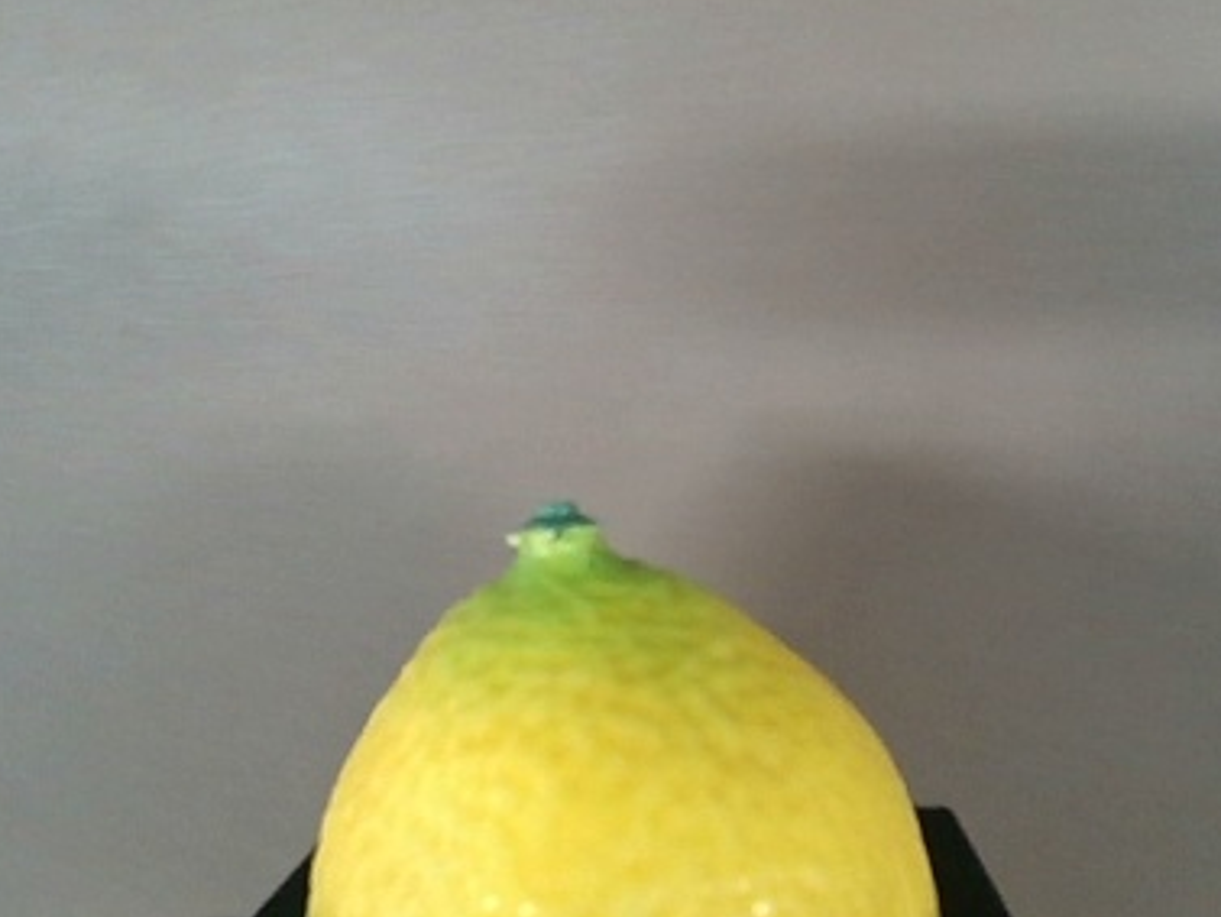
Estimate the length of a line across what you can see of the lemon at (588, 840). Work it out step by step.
Actual size ≈ 5.6 cm
Endpoints: (319, 840), (918, 840)
Apparent size = 918 - 319 = 599 px
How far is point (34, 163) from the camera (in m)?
0.20
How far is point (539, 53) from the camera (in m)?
0.20
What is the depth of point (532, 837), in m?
0.10
